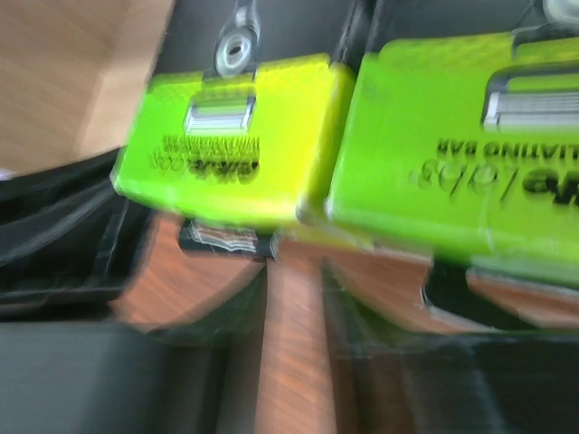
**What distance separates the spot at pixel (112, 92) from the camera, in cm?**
~27.7 cm

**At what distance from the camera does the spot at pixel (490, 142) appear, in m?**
~0.076 m

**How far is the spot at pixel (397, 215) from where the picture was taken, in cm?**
~8.2 cm

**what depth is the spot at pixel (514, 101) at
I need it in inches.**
~3.0 in

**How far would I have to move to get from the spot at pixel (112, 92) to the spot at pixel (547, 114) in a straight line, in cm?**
~29.5 cm

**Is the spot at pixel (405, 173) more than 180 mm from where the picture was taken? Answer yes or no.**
no

